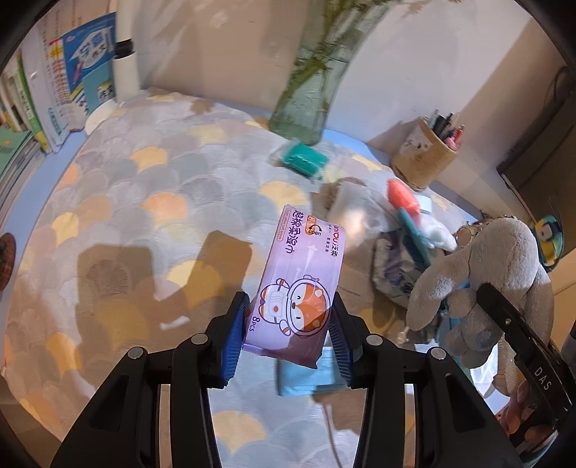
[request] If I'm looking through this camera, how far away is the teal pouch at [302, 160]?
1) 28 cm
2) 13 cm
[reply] 1)
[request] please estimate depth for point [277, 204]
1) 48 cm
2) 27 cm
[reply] 2)
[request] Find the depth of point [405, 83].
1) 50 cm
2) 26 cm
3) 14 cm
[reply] 2)
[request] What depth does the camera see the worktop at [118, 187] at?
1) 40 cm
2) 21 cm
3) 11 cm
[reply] 2)
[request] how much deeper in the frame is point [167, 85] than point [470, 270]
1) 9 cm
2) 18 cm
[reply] 2)
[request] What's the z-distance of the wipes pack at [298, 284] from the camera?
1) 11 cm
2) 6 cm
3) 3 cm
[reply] 1)
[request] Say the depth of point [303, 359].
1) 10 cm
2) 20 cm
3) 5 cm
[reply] 1)
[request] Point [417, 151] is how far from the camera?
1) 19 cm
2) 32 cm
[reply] 2)
